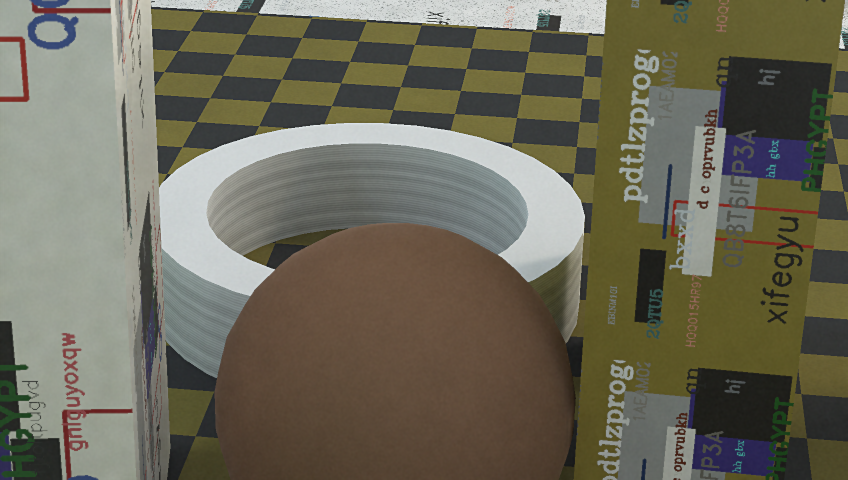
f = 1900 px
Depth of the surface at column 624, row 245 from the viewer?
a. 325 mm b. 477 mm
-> a.
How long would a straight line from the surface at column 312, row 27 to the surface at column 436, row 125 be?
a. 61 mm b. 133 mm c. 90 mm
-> c.
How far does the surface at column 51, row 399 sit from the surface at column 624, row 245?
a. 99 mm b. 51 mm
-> a.
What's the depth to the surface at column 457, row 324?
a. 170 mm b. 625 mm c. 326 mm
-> c.
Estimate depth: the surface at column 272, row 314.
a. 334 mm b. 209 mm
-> a.
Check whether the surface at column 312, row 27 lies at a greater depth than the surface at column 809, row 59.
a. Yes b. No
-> a.
